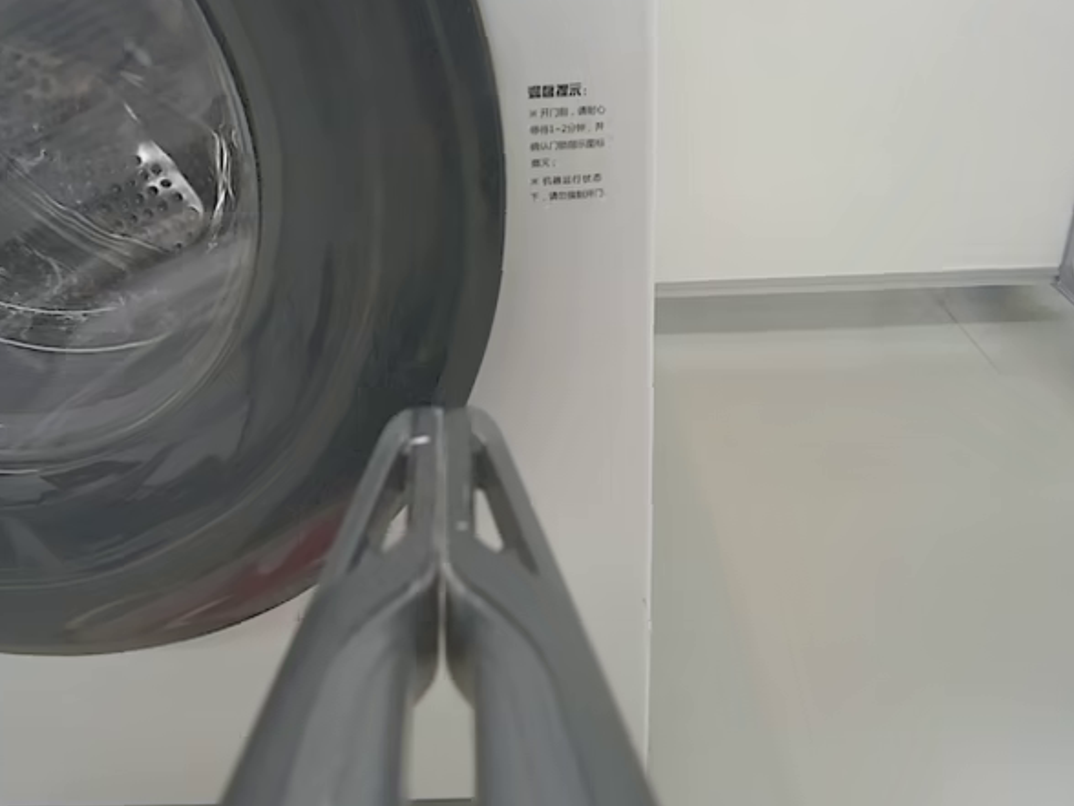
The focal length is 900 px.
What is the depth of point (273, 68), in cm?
32.2
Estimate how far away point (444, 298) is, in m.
0.347
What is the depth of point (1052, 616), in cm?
67.7
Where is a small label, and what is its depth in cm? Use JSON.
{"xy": [568, 121], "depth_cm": 33.7}
